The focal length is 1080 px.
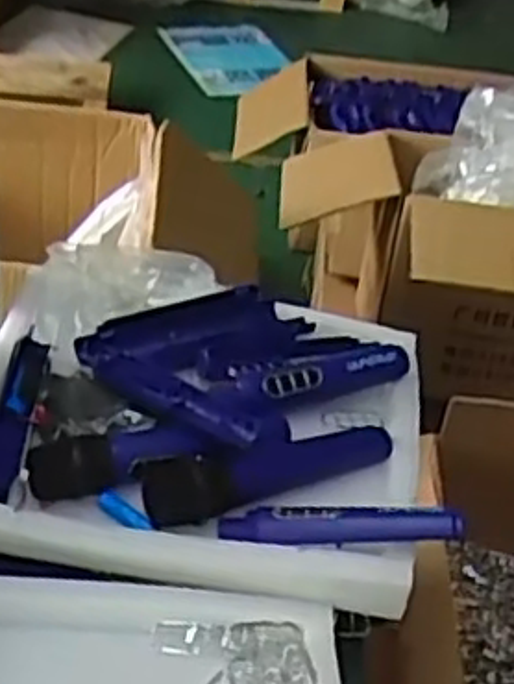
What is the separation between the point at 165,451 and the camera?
0.794 meters

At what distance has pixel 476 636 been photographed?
1.287 m

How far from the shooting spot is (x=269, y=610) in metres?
0.761

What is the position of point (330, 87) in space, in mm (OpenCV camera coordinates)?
(172, -606, 2616)

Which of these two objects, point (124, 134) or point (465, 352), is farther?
point (465, 352)

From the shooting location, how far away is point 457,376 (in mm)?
1650

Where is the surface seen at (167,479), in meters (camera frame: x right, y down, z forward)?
(-0.065, 0.100, 0.782)

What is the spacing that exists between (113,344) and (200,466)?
152 millimetres

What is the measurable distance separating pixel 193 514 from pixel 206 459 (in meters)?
0.041

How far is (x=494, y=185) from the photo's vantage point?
5.098 ft

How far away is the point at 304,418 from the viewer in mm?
876

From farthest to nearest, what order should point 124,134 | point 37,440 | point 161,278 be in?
1. point 124,134
2. point 161,278
3. point 37,440

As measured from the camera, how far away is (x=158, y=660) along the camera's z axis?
28.98 inches

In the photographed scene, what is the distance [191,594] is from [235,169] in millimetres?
2111

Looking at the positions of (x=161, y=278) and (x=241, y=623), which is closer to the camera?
(x=241, y=623)

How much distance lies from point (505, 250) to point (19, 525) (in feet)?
2.859

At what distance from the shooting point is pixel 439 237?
4.615ft

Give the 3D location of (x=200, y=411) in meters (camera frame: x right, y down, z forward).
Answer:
(-0.043, 0.052, 0.811)

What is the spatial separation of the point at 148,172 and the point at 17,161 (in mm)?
196

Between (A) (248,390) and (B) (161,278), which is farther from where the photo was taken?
(B) (161,278)

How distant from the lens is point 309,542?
76.1cm

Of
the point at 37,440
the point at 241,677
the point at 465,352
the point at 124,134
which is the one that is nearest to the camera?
the point at 241,677

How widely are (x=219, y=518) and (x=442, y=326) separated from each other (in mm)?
877
